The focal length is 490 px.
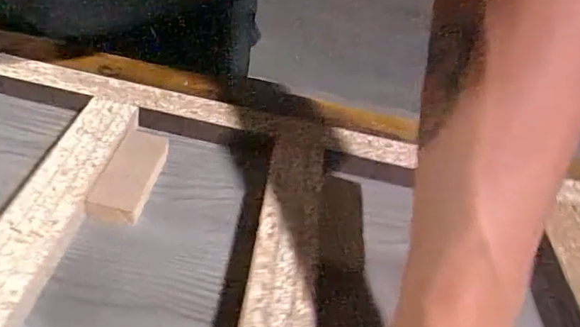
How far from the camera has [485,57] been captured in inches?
9.26

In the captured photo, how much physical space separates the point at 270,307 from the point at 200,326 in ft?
0.13

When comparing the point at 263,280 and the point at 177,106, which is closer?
the point at 263,280

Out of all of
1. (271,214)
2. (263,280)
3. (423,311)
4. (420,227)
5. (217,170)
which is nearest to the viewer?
(423,311)

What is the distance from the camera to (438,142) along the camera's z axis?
24.6cm

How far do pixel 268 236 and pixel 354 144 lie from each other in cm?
12.9

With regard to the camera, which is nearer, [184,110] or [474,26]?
[474,26]

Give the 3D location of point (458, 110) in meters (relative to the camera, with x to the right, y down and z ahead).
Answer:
(0.076, -0.025, 0.240)

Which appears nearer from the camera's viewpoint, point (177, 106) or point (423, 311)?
point (423, 311)

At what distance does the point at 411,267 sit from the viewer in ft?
0.80

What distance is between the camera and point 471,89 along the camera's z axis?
237 millimetres

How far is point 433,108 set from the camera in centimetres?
25.5

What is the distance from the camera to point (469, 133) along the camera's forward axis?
23.5 cm

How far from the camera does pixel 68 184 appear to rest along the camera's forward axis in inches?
11.79

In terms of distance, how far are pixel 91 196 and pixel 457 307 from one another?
0.21 m

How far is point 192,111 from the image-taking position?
0.39 meters

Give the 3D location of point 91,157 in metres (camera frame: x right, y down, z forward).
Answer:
(-0.136, -0.004, 0.322)

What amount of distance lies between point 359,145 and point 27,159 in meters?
0.25

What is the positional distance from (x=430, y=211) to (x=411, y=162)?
0.15 m

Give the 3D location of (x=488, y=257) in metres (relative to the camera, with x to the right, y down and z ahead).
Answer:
(0.081, 0.039, 0.225)

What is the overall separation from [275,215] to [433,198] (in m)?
0.11

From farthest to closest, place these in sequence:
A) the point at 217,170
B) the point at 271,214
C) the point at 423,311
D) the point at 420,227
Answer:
the point at 217,170, the point at 271,214, the point at 420,227, the point at 423,311

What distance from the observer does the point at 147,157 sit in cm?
35.4
